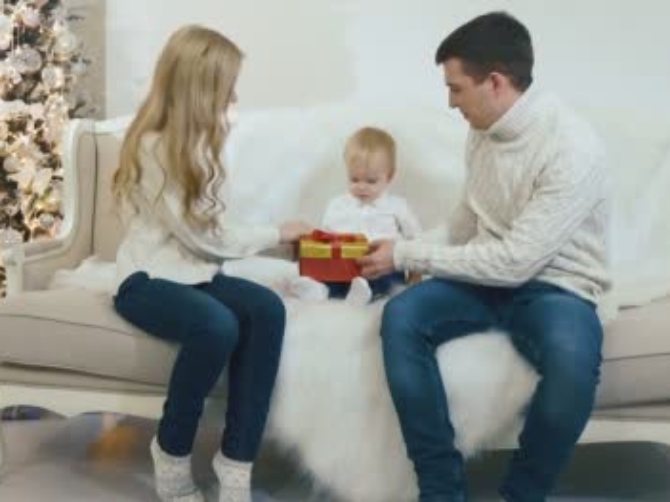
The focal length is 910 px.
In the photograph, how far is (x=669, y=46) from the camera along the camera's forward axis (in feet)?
10.2

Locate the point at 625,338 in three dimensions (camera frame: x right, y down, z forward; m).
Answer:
(0.68, 0.21, 2.18)

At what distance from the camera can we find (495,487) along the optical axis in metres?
2.53

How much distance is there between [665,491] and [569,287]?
73 cm

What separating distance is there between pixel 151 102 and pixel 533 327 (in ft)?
3.59

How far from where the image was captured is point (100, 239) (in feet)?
9.84

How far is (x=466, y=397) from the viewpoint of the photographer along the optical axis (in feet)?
7.04

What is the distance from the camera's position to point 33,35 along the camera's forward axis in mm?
3484

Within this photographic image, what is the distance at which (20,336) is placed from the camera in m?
2.30

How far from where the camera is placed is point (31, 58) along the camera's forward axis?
3.40 metres

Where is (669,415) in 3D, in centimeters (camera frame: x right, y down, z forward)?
(79, 39, 221)

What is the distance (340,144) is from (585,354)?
1.28 meters

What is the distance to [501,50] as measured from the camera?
2194 millimetres

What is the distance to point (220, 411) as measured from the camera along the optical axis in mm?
2307

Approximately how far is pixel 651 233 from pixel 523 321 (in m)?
0.83

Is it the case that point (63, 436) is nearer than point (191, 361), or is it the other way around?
point (191, 361)

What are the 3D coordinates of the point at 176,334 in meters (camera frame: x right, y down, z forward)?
(-0.38, 0.20, 2.19)

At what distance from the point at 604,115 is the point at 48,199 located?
1985mm

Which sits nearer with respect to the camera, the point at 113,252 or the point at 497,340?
the point at 497,340

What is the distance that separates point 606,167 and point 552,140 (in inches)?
5.8

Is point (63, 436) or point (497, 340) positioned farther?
point (63, 436)
